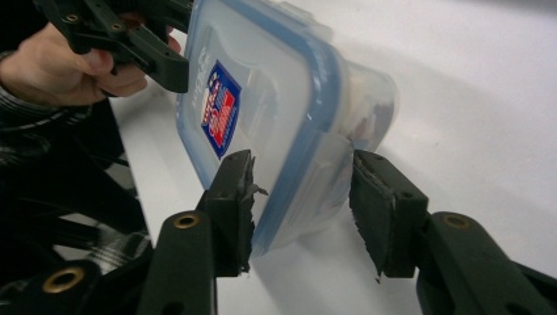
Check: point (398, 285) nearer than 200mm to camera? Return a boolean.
True
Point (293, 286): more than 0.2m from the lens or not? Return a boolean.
False
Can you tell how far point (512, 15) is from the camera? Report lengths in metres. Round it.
The depth is 0.15m.
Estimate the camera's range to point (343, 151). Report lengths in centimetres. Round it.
It's roughly 10cm from the lens.
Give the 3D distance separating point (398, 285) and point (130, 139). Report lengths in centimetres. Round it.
They're about 26cm apart.
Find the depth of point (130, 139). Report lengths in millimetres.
279mm, roughly.
